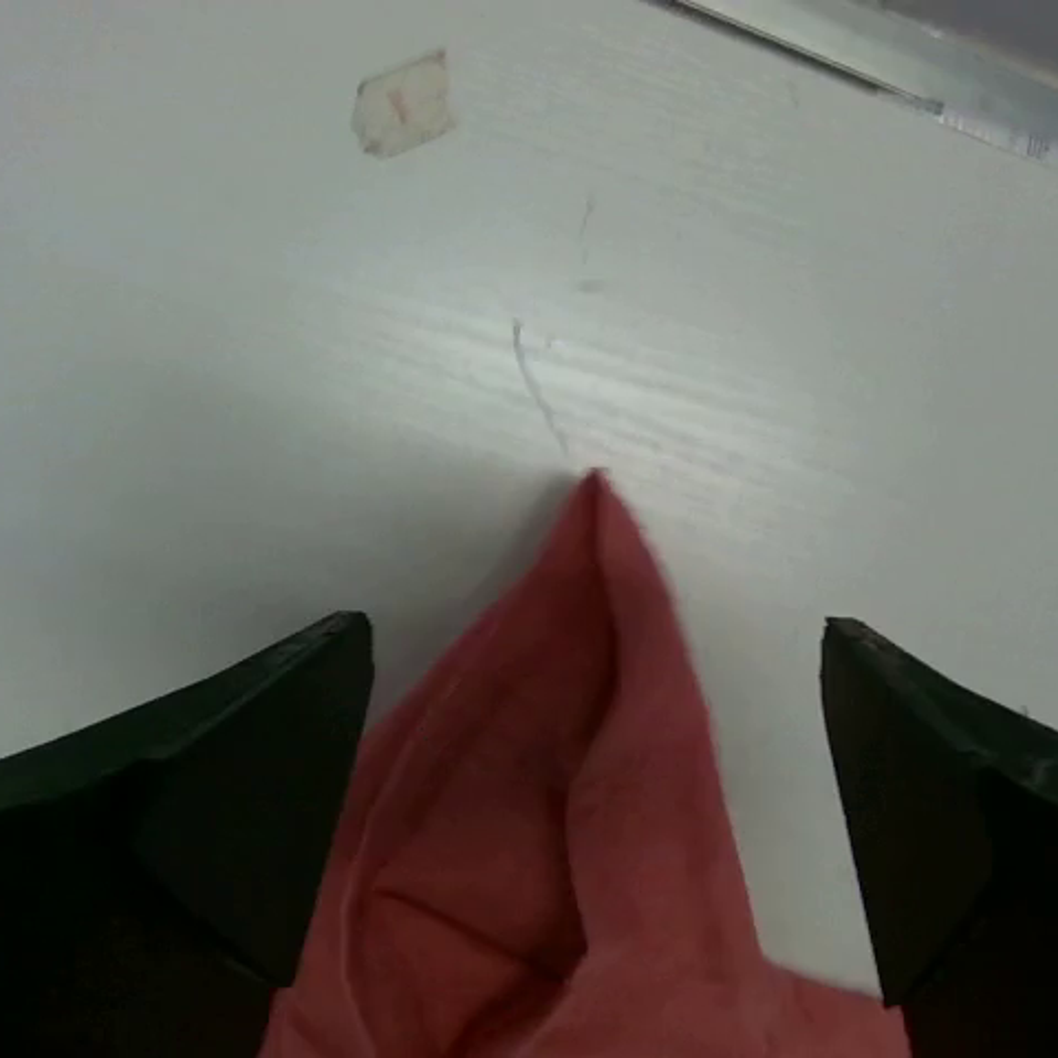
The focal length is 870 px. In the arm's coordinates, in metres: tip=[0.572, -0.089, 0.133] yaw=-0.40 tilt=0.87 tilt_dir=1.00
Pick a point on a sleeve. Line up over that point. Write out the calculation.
Sleeve: at (594, 497)
Where the gripper would land: (539, 584)
Gap right in the picture ≈ 0.016 m
Gap up in the picture ≈ 0.024 m
Picture right, in the arm's axes = (cos(yaw), sin(yaw)) = (cos(-0.40), sin(-0.40)) = (0.921, -0.389)
Picture up, in the arm's axes = (-sin(yaw), cos(yaw)) = (0.389, 0.921)
Move = gap right × picture right + gap up × picture up = 0.016 × (0.921, -0.389) + 0.024 × (0.389, 0.921) = (0.024, 0.016) m
Goal = tip + move = (0.572, -0.089) + (0.024, 0.016) = (0.596, -0.073) m
Distance to move = √(0.024² + 0.016²) = 0.029 m
Lined up before moving (within 0.02 m)? 0.029 ≥ 0.02, so no
